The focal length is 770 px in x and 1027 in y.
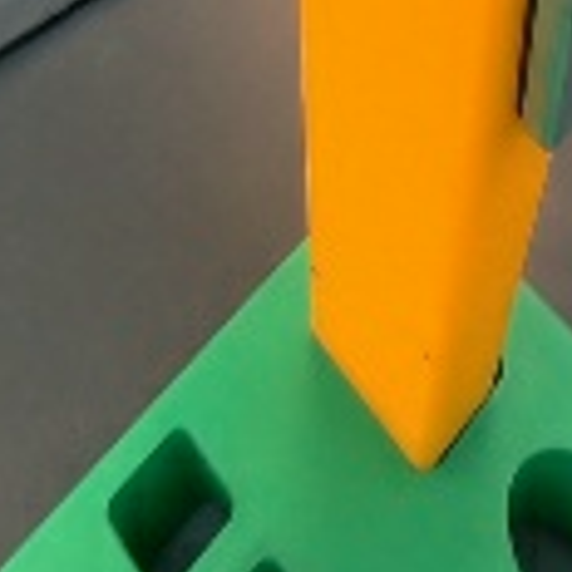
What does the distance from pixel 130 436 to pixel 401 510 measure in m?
0.079

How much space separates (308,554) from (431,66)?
0.125 metres

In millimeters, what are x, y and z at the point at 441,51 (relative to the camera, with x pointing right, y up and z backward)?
(25, 28, -121)

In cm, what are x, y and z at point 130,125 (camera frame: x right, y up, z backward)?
(-6.6, 5.2, -34.1)

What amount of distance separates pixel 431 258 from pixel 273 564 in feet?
0.310

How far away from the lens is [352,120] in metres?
0.155

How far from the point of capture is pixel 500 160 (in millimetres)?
135

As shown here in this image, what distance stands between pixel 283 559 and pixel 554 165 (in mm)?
176

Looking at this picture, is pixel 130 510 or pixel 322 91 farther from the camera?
pixel 130 510

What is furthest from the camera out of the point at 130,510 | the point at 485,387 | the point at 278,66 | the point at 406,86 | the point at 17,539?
the point at 278,66

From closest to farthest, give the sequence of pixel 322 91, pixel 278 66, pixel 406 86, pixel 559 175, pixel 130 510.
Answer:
1. pixel 406 86
2. pixel 322 91
3. pixel 130 510
4. pixel 559 175
5. pixel 278 66

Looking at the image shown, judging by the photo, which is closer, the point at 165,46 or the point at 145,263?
the point at 145,263

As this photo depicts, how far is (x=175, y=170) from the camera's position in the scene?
33.0 centimetres

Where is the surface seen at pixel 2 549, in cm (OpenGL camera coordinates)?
(-9.1, -6.3, -27.8)

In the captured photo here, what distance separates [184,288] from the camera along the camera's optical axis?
30.9 cm

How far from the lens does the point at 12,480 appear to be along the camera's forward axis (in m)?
0.287

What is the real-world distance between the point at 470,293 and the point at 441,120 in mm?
43

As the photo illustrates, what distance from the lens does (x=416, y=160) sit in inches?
5.61

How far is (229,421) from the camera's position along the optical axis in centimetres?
23.5

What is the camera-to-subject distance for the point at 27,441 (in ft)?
0.957

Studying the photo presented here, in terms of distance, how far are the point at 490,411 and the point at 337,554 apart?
0.176ft

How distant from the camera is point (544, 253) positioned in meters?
0.300

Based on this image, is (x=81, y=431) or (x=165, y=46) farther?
(x=165, y=46)
